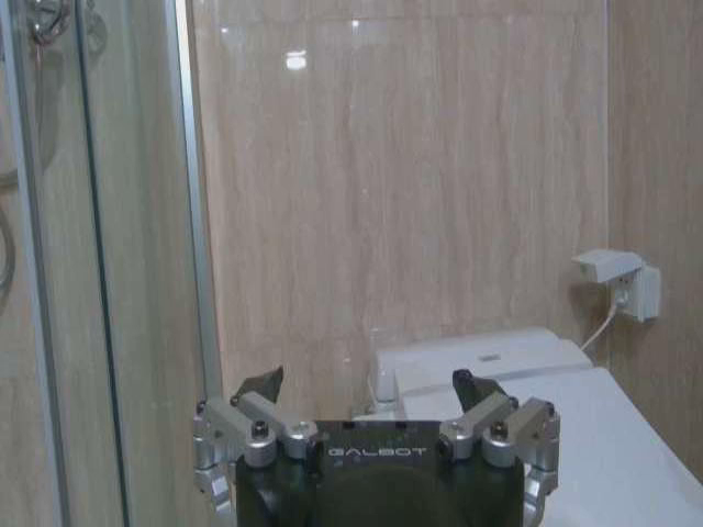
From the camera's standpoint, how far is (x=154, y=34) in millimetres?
758

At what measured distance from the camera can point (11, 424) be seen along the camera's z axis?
2.729ft

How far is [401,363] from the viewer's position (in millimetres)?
721

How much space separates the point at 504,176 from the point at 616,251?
299mm

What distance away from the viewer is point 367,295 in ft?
2.99

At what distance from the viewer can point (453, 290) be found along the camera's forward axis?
0.93m

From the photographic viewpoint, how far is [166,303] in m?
0.73

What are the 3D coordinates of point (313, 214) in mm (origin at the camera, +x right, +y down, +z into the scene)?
(-106, -100, 885)

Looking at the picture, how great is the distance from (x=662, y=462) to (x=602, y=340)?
0.54 metres

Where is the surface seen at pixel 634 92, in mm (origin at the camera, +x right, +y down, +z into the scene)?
(685, -325, 871)

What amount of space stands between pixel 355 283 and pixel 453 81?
1.507 feet

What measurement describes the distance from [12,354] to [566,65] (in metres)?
1.47

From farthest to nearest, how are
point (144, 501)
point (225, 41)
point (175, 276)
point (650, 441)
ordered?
point (225, 41) > point (175, 276) > point (144, 501) > point (650, 441)

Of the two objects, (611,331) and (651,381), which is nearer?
(651,381)

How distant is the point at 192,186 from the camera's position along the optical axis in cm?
82.7

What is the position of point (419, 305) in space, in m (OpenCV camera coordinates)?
(0.163, 0.073, 0.927)

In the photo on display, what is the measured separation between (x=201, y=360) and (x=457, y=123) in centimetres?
76.7

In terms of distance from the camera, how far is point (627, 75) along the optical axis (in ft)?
2.90

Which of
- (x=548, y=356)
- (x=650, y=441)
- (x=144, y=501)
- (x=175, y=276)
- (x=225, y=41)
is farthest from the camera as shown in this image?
(x=225, y=41)

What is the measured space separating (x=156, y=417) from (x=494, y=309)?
2.653ft

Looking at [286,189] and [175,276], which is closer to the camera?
[175,276]

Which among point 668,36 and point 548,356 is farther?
point 668,36

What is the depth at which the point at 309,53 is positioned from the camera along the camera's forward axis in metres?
0.87
